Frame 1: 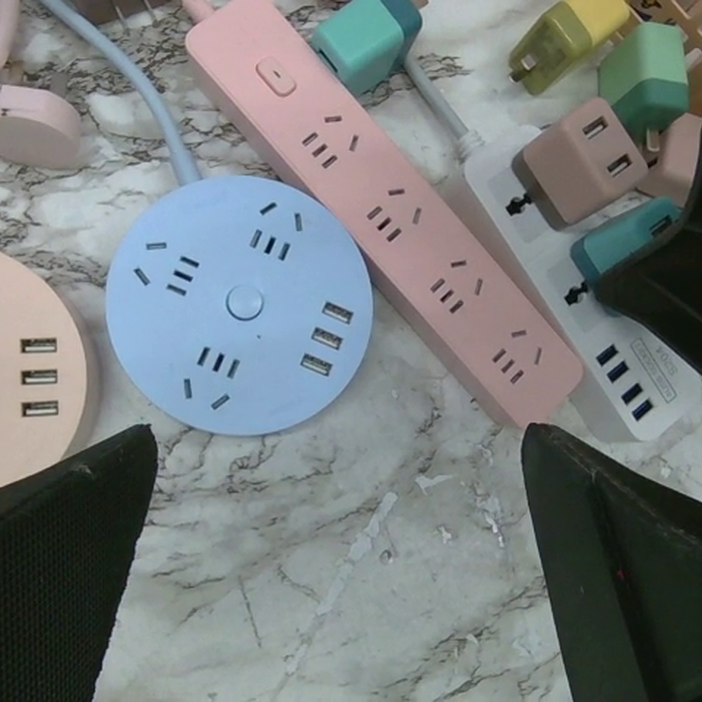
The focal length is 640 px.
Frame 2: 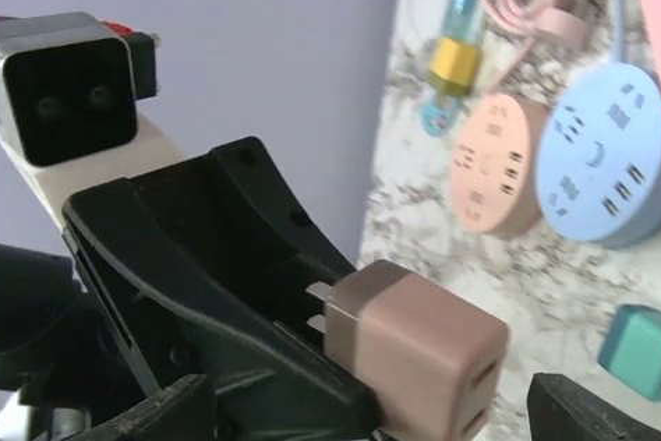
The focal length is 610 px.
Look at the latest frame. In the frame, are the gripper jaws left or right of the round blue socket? Left.
